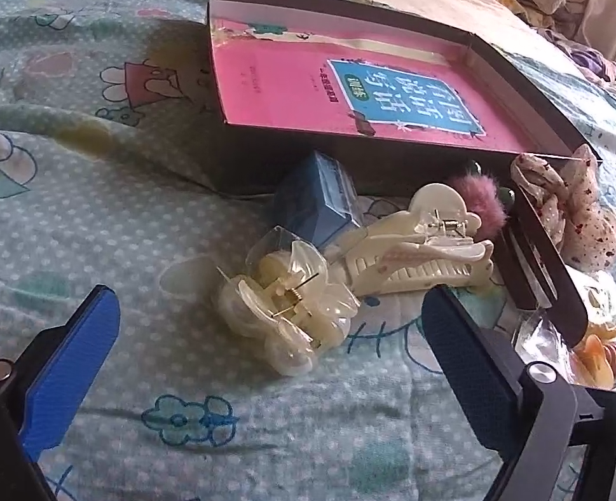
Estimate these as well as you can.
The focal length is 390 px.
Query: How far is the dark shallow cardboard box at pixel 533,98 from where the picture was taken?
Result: 31.4 centimetres
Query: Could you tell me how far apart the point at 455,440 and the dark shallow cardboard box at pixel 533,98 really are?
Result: 32.4 centimetres
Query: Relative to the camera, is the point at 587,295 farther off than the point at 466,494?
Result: yes
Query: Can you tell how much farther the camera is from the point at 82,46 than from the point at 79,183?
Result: 7.0 centimetres
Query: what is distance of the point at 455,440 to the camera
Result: 13.4 centimetres
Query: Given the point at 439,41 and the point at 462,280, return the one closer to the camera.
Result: the point at 462,280
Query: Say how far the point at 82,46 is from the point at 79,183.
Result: 15.1 centimetres
